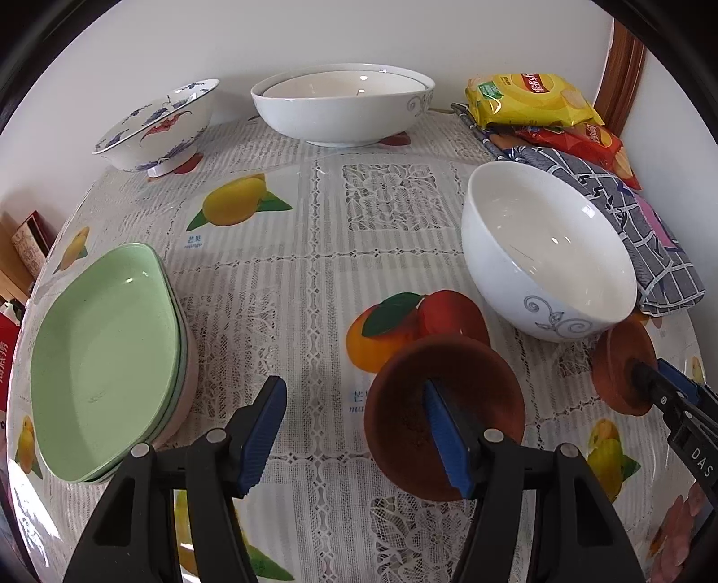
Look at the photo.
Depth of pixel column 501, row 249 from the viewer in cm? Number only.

10.3

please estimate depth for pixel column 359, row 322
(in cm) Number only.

15.3

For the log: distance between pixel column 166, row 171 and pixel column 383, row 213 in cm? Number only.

27.6

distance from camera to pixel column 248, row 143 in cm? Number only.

26.3

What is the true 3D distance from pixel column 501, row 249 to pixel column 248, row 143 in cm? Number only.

29.9

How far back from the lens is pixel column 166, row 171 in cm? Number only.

24.7

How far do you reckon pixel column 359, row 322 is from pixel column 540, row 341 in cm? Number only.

11.6

